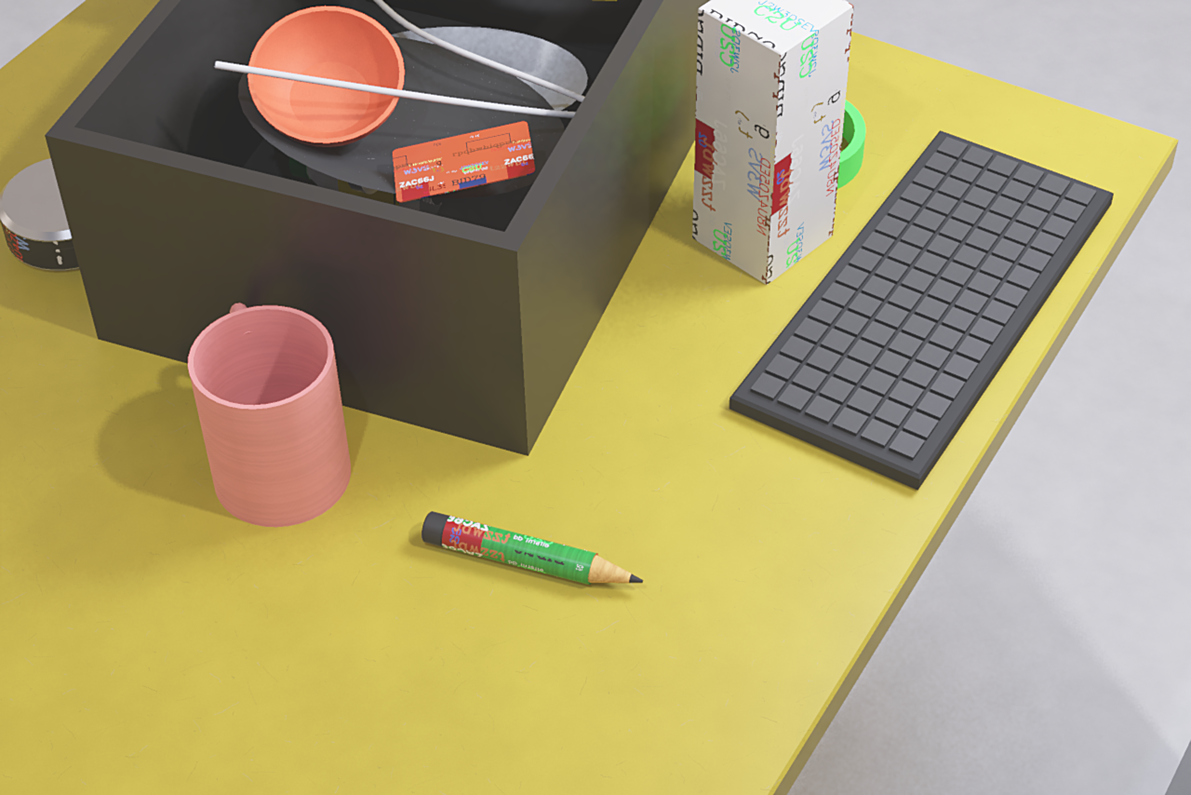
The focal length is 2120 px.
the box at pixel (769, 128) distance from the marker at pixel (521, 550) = 1 foot
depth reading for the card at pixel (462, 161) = 4 feet
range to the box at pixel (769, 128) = 4 feet
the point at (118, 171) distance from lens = 4 feet
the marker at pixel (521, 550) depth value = 4 feet
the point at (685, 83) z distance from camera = 5 feet
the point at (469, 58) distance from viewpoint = 5 feet
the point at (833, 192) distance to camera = 5 feet
